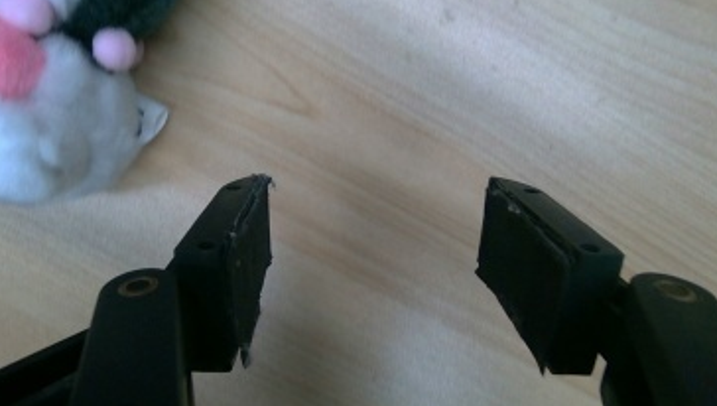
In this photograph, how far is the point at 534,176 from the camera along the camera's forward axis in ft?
0.471

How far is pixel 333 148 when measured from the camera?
0.138 m

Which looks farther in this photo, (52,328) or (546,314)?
(52,328)

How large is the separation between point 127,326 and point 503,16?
0.135m

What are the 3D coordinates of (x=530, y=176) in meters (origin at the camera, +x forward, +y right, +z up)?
(0.144, 0.057, 0.009)

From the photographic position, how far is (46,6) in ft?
0.289

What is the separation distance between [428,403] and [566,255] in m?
0.097

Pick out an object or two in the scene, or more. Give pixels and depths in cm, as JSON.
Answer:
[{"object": "plush toy", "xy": [10, 85], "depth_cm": 8.5}]

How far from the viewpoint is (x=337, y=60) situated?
0.443ft

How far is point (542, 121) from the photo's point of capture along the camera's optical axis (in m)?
0.142

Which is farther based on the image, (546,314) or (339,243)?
(339,243)

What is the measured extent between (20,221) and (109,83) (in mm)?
65

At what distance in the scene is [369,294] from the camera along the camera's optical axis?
5.66 inches

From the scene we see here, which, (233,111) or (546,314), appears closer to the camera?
(546,314)

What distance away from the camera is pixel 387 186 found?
14.0 centimetres

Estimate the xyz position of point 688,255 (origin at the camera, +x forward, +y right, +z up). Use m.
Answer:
(0.151, 0.113, -0.018)

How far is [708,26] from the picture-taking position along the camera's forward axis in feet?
0.468

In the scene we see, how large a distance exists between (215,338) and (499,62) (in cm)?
11.8
